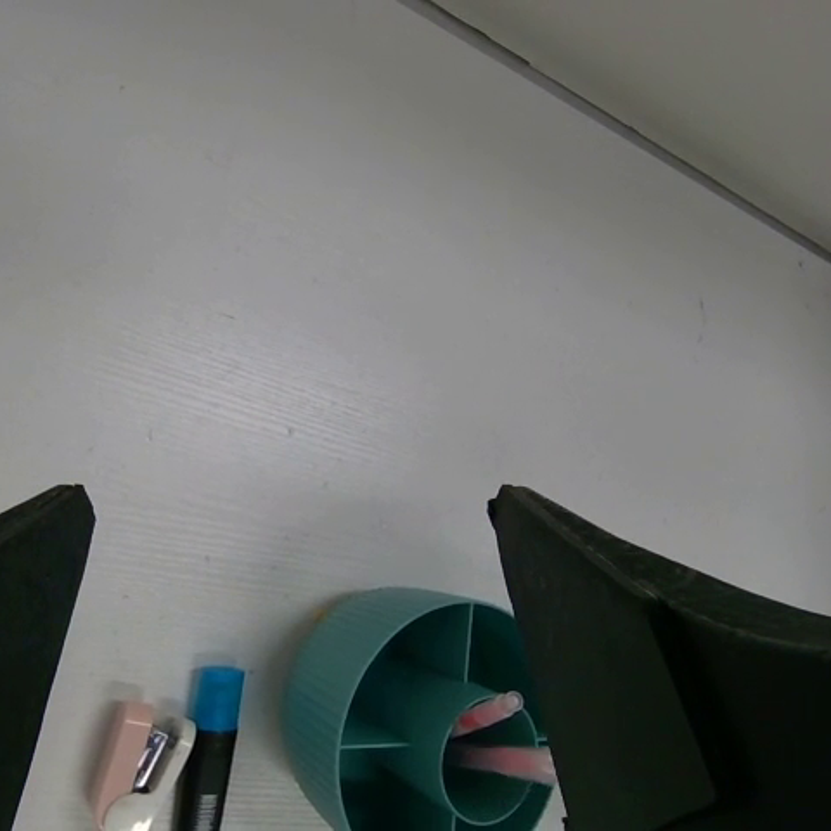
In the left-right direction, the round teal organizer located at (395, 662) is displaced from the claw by 2.1 inches right.
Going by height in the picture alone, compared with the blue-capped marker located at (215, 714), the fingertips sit higher.
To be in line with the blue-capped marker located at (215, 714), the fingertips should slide 2.0 inches left.
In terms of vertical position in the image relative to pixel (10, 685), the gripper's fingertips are further up.
